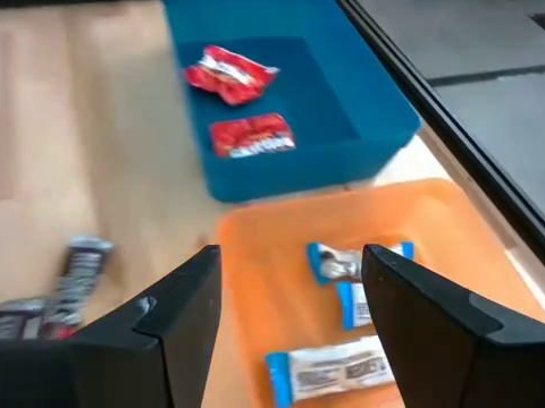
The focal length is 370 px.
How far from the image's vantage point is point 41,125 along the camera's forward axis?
33.2 centimetres

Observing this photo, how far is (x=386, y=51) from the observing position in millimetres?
451

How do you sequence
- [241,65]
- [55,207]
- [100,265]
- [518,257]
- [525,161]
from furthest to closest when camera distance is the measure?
1. [525,161]
2. [241,65]
3. [518,257]
4. [55,207]
5. [100,265]

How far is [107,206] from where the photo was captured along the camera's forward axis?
0.29 m

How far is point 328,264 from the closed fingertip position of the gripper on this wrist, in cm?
16.8

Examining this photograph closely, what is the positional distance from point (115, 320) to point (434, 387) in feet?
0.20

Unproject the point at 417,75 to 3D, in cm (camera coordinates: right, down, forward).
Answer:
(17.0, -15.1, 43.2)

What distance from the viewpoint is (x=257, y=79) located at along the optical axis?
38.8 cm

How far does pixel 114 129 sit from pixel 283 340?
24.2cm

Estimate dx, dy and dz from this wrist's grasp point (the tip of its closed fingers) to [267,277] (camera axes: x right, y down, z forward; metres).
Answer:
(-0.013, 0.038, 0.171)

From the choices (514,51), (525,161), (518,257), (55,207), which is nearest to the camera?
(55,207)

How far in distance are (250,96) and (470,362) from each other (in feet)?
1.14

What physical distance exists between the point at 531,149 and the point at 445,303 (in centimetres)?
206.1

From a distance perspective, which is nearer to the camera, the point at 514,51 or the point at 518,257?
the point at 518,257

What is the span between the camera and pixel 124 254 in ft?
0.90

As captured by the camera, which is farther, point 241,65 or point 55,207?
point 241,65

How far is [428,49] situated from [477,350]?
7.696ft

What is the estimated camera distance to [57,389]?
0.115ft

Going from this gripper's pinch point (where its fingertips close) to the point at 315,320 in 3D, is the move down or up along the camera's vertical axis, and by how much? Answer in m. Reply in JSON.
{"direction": "down", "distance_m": 0.066}

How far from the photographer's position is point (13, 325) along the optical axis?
0.23m

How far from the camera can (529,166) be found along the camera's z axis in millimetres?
1667

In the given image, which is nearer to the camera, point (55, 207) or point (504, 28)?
point (55, 207)

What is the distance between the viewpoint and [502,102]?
6.237 feet

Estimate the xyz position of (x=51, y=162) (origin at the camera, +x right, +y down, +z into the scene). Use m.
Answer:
(-0.189, -0.035, 0.311)

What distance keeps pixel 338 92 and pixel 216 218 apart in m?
0.21

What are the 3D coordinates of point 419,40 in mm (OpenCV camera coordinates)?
(841, -938, 2103)

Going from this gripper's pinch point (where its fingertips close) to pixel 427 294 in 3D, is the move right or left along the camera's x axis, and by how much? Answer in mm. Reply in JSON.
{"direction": "right", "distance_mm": 23}
